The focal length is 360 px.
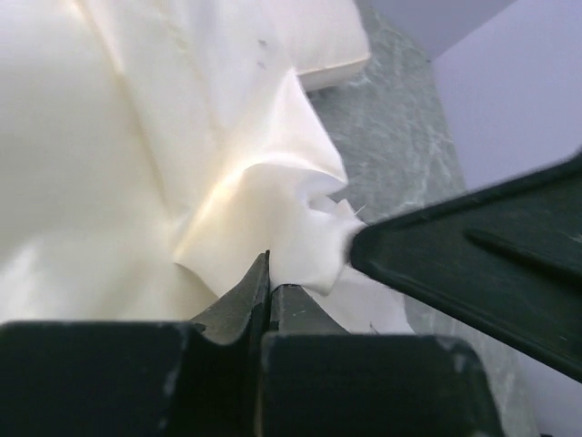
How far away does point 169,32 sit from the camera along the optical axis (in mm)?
194

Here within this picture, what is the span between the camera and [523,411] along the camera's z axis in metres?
0.496

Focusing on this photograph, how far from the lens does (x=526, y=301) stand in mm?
92

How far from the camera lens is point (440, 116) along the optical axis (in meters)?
0.671

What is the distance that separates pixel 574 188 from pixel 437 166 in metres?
0.526

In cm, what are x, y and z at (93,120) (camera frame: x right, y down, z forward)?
(-10.4, -5.3, 18.6)

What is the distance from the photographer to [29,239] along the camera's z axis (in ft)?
0.563

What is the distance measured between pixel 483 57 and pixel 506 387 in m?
0.578

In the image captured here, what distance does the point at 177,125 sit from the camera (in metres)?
0.209

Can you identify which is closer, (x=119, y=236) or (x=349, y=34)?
(x=119, y=236)

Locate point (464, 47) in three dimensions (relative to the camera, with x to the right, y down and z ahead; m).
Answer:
(0.350, -0.347, 0.707)

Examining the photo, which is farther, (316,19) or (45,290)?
(316,19)

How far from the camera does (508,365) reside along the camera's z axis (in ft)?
1.690

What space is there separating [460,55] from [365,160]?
0.455m

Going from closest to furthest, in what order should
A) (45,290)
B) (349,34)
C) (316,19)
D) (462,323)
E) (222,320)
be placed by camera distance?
(222,320) → (45,290) → (316,19) → (349,34) → (462,323)

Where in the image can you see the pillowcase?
[273,209]

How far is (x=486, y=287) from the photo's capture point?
0.312ft

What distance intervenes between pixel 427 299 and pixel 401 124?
49.4 cm
